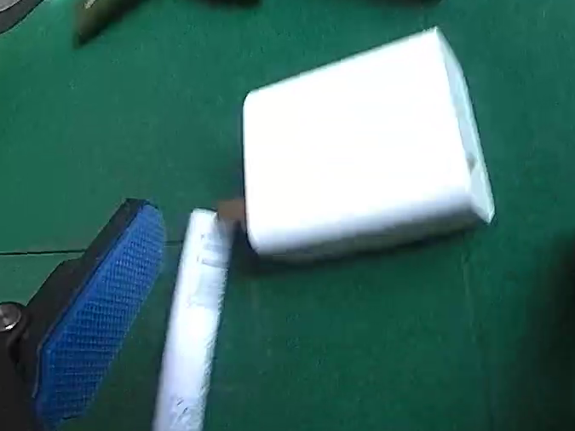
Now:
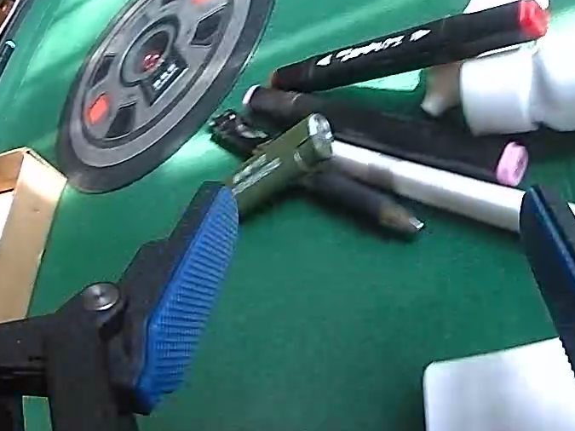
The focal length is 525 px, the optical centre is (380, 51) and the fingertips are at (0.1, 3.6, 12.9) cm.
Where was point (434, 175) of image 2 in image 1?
out of view
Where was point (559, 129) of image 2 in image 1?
out of view
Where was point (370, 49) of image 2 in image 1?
out of view
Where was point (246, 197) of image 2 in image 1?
out of view
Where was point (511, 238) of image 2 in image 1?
out of view
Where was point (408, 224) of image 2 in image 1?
out of view
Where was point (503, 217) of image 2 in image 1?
out of view
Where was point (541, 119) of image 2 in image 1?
out of view
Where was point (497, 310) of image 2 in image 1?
[330, 55]
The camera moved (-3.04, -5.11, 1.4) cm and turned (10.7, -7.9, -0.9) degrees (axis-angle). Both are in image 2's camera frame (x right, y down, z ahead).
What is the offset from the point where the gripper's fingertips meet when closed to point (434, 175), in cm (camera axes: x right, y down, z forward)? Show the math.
Same point in image 1: out of view, so can't triangulate
Depth by eye ≈ 18.3 cm
Right of the camera = (x - centre x) * depth / focal length = (434 - 380) * 18.3 / 525 = 1.9 cm
Down from the camera = (y - centre y) * depth / focal length = (175 - 51) * 18.3 / 525 = 4.3 cm
Offset = (right, down, depth) - fingertips = (1.9, 4.3, 18.3) - (0.1, 3.6, 12.9) = (1.8, 0.7, 5.4) cm
Between the fingers? no
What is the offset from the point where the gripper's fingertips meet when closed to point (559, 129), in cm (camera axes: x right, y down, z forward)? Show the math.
Same point in image 1: out of view, so can't triangulate
Depth by eye ≈ 17.0 cm
Right of the camera ≈ 6.1 cm
Down from the camera ≈ 2.6 cm
Offset = (right, down, depth) - fingertips = (6.1, 2.6, 17.0) - (0.1, 3.6, 12.9) = (6.0, -1.0, 4.1) cm
Between the fingers? no
